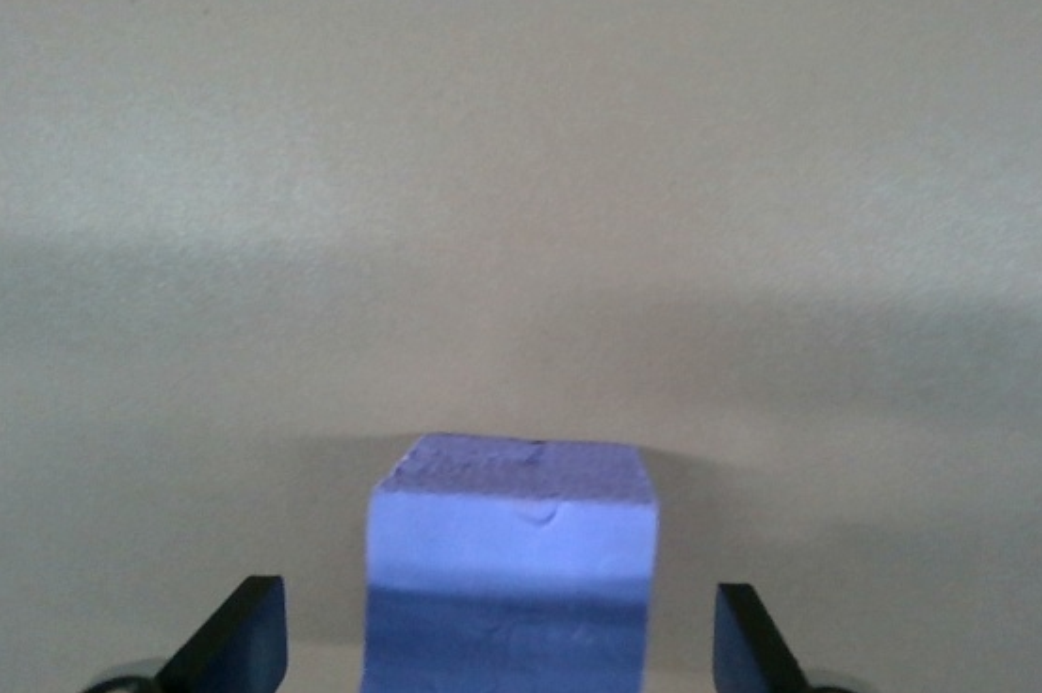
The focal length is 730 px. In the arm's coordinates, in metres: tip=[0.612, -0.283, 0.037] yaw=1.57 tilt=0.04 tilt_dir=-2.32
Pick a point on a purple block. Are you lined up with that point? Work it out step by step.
Purple block: pixel (509, 611)
Where the gripper would land: (500, 619)
Gap right in the image ~ 0.004 m
Gap up in the image ~ 0.010 m
Image right, in the arm's axes = (cos(yaw), sin(yaw)) = (cos(1.57), sin(1.57)) = (0.001, 1.000)
Image up, in the arm's axes = (-sin(yaw), cos(yaw)) = (-1.000, 0.001)
Move = gap right * image right + gap up * image up = 0.004 * (0.001, 1.000) + 0.010 * (-1.000, 0.001) = (-0.010, 0.004) m
Target = tip + move = (0.612, -0.283) + (-0.010, 0.004) = (0.602, -0.279) m
Distance to move = sqrt((-0.010)**2 + 0.004**2) = 0.011 m
Lined up (within 0.02 m)? 0.011 < 0.02, so yes
